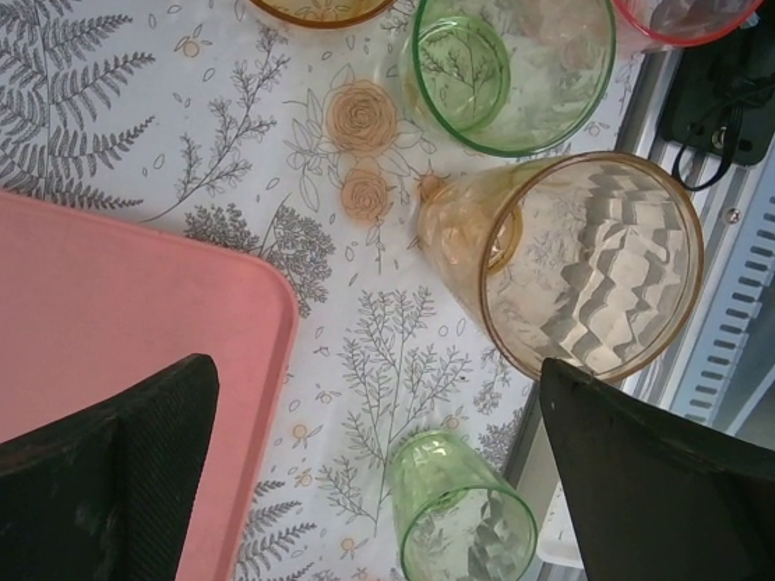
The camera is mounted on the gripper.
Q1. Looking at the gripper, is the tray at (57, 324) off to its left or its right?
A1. left

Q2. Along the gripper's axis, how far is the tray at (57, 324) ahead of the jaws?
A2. around 94 millimetres

